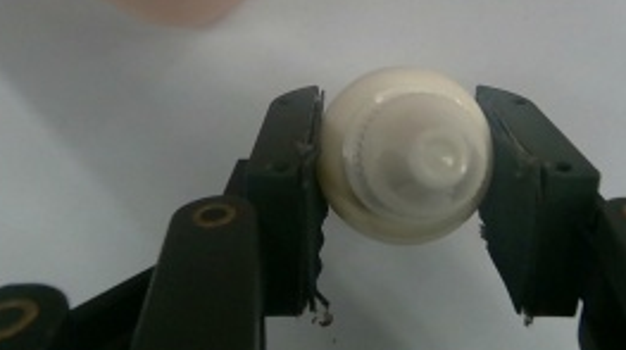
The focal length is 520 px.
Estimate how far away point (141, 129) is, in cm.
14.4
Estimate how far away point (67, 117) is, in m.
0.144
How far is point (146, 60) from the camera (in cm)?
14.6
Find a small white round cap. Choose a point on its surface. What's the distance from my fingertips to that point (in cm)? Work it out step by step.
Where the fingertips would meet: at (394, 129), depth ≈ 11.2 cm
Small white round cap: at (405, 153), depth ≈ 8.1 cm
Ahead = object depth − fingertip depth = 8.1 − 11.2 = -3.1 cm
Right of the fingertips ≈ -0.1 cm
Down from the fingertips ≈ 0.2 cm
Distance = √(ahead² + right² + down²) = √((-3.1)² + (-0.1)² + 0.2²) = 3.1 cm
